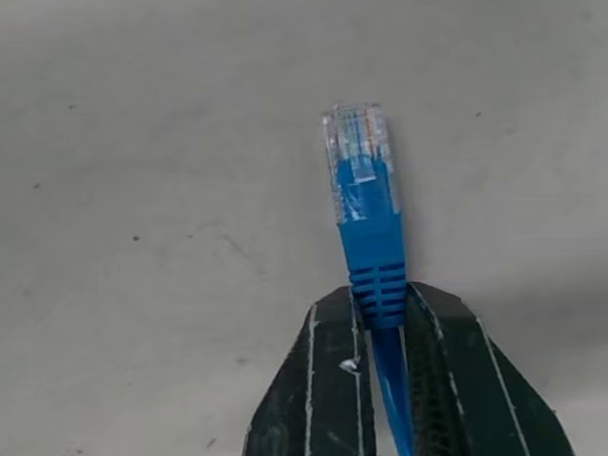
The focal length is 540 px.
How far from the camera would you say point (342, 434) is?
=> 0.061m.
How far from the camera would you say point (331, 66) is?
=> 0.107m.
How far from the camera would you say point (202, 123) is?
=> 0.107m.
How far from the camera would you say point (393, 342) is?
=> 0.094m.
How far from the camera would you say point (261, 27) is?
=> 0.108m.
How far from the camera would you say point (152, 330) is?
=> 0.105m.
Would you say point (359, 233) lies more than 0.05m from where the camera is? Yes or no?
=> Yes.
